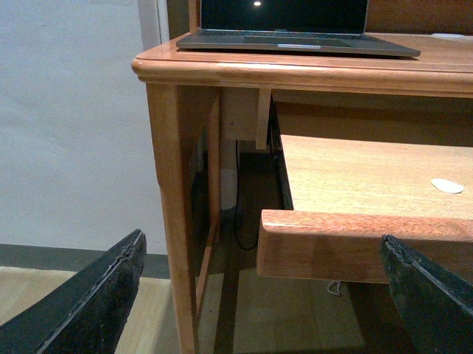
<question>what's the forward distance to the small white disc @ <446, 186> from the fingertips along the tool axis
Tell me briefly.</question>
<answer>Roughly 0.15 m ahead of the tips.</answer>
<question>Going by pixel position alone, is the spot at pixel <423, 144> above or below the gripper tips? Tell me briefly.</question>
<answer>The spot at pixel <423, 144> appears above the gripper tips in the image.</answer>
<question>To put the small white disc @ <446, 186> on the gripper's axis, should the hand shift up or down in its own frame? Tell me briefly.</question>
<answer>Go down.</answer>
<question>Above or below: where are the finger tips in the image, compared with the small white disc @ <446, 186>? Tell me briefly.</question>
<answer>The finger tips appear below the small white disc @ <446, 186> in the image.</answer>
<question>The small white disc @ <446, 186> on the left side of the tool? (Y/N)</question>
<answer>N</answer>
